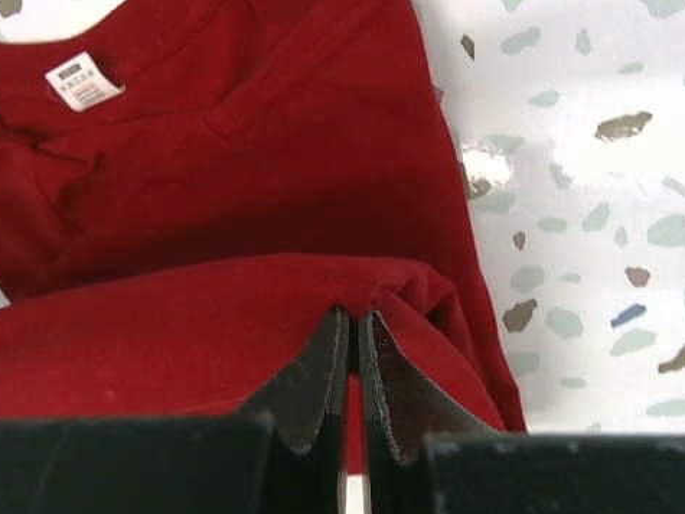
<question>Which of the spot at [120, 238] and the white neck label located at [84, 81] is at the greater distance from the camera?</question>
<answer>spot at [120, 238]</answer>
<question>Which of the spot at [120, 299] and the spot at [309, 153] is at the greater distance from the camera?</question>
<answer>spot at [309, 153]</answer>
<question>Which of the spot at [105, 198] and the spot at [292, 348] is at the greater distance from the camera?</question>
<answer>spot at [105, 198]</answer>
